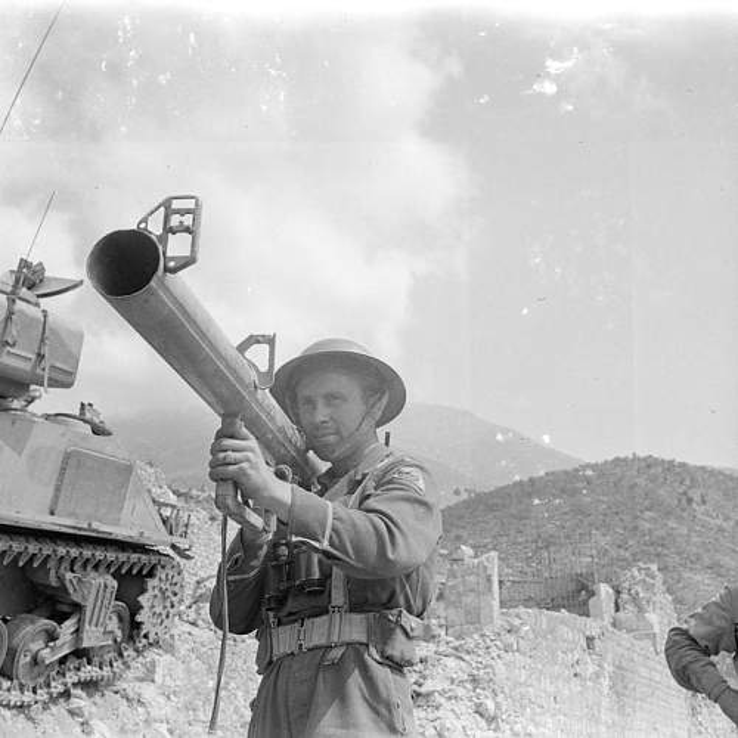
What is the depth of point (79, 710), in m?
7.79
